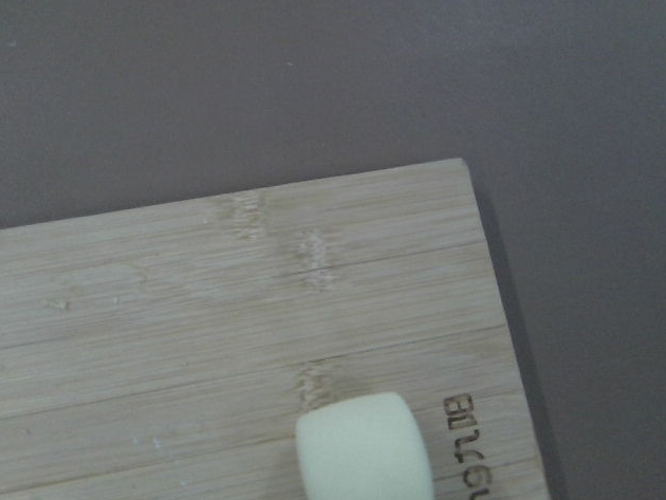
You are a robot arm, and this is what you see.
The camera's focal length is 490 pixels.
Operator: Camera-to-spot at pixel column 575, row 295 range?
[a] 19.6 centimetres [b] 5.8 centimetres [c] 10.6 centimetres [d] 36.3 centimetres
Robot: [a]
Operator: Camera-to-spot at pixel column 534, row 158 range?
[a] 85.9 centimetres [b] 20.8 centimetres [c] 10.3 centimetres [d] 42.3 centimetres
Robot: [b]
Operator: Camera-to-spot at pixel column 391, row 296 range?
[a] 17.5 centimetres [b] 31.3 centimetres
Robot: [a]
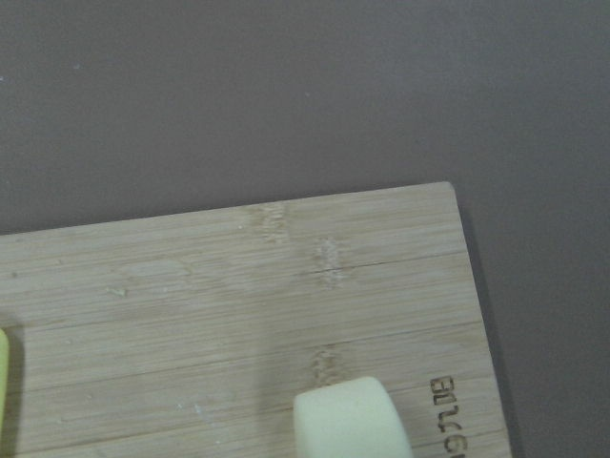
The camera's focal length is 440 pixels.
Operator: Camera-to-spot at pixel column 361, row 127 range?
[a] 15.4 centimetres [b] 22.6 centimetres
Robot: [b]
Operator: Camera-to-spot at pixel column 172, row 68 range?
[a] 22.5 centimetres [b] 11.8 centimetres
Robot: [a]
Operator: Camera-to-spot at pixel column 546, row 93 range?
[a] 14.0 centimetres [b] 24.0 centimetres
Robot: [b]
